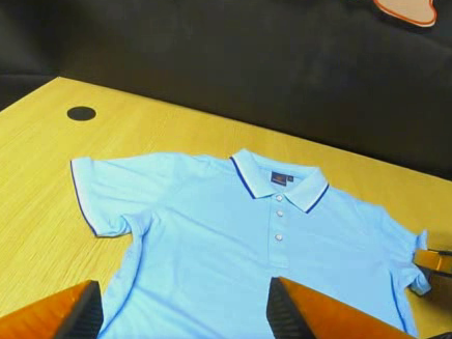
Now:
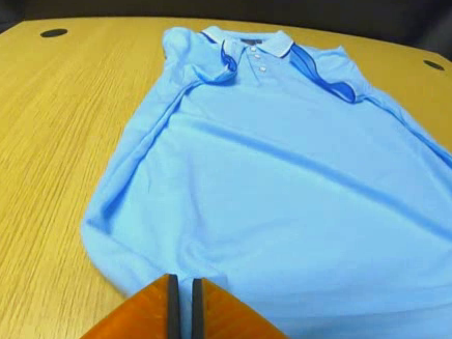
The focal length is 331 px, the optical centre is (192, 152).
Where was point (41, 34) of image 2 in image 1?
[69, 111]
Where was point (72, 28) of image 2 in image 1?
[101, 110]
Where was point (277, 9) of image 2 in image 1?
[326, 127]
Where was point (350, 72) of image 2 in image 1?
[378, 235]
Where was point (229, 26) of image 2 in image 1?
[267, 146]
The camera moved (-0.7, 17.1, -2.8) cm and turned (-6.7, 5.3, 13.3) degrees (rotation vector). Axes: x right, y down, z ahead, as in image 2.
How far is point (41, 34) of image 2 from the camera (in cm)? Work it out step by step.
Same point in image 1: (69, 111)
Lens distortion: too large to triangulate
Depth ≈ 56.8 cm
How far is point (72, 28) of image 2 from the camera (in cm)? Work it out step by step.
Same point in image 1: (101, 110)
Lens distortion: too large to triangulate
Depth ≈ 59.8 cm
